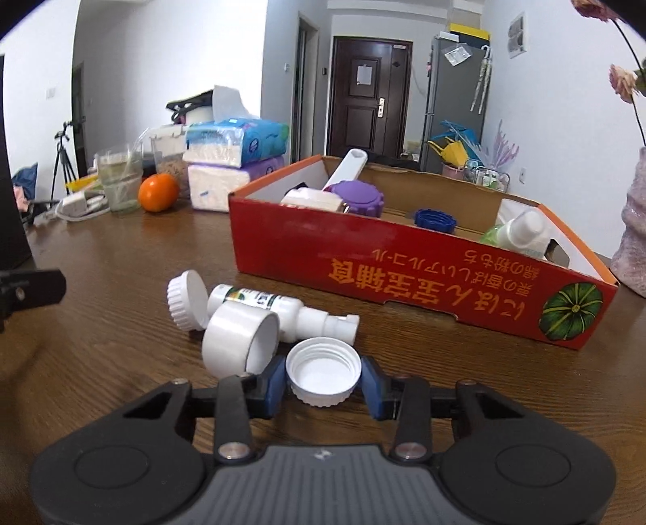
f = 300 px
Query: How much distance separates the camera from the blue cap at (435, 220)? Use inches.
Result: 14.5 inches
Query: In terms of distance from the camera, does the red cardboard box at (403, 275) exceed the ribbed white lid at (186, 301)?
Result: yep
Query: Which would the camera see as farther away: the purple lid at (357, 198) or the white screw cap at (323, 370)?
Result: the purple lid
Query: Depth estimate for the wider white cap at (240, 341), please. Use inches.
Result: 5.3 inches
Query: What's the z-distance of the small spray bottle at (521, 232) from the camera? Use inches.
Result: 6.1 inches
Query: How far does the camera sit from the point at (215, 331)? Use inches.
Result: 5.5 inches
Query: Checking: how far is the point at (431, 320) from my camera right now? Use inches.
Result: 8.7 inches
